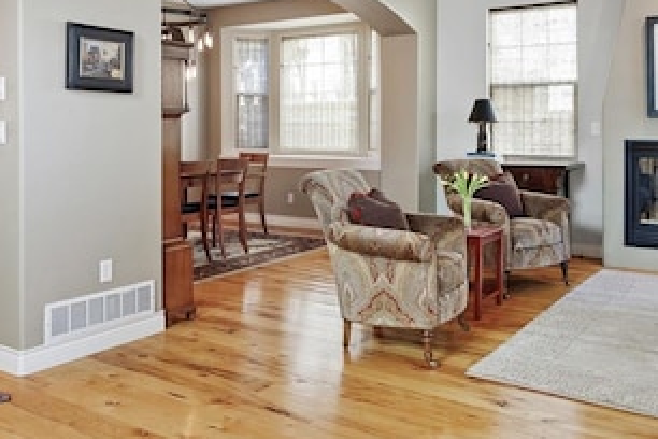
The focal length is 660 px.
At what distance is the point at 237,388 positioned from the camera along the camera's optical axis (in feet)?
10.7

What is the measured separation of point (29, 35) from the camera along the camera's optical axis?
3.33 metres

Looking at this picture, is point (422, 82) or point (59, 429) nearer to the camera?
point (59, 429)

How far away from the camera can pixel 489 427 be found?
282 cm

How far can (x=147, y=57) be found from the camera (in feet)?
12.9

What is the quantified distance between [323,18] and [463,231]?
475 cm

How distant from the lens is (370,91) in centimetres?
798

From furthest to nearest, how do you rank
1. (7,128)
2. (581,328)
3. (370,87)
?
(370,87) > (581,328) > (7,128)

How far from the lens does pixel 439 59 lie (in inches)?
275

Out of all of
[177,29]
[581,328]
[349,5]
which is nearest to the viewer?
[581,328]

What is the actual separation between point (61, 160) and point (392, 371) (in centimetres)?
203

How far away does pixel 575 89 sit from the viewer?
6.25 metres

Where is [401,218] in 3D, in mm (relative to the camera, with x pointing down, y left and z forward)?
(-19, -433, 3946)

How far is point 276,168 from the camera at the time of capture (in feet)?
28.6

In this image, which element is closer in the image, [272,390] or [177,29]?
[272,390]

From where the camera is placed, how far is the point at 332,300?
4867 mm

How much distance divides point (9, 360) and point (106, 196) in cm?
94

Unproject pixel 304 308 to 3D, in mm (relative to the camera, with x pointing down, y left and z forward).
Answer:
(588, 159, 4648)

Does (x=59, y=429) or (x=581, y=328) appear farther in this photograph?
(x=581, y=328)

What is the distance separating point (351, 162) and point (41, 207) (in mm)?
4964

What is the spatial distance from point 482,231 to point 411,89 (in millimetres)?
2923

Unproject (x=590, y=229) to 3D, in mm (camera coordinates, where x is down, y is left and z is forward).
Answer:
(77, -2485, 6237)

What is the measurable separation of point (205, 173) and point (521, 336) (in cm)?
335
